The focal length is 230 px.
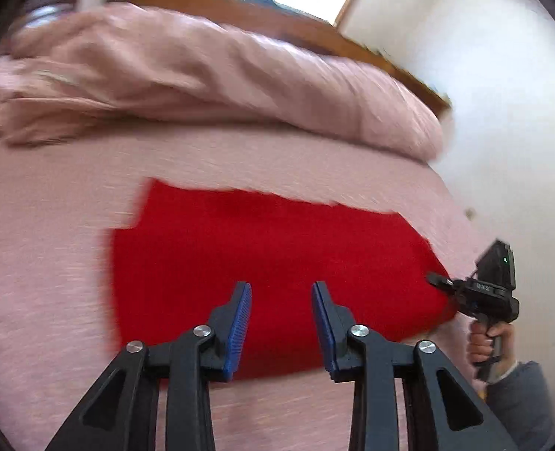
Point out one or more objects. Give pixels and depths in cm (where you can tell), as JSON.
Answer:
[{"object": "rumpled pink duvet", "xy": [207, 76], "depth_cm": 30.8}, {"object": "white wall", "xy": [504, 128]}, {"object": "pink bed sheet", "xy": [50, 277]}, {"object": "red knit garment", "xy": [266, 261], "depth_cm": 26.0}]

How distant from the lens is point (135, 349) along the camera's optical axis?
0.062m

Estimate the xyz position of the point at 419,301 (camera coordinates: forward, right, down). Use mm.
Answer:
(274, 206, 110)

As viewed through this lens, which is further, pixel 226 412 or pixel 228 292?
pixel 228 292

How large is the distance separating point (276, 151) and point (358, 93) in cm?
26.7

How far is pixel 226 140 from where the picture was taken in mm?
385

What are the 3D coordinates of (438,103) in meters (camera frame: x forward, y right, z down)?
(1.413, 1.392, -1.073)

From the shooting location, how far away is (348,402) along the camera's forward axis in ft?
0.609

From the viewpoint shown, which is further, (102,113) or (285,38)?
(285,38)

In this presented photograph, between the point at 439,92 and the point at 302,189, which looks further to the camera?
the point at 439,92

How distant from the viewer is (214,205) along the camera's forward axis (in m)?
0.284

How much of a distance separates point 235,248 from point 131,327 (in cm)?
14.6

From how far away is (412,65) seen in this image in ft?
5.432

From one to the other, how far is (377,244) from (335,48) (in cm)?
213.6

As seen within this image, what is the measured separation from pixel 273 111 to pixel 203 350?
42.5cm

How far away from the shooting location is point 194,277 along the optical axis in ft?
0.723

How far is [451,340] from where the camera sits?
0.279 metres

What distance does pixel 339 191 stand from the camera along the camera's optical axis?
0.412 metres
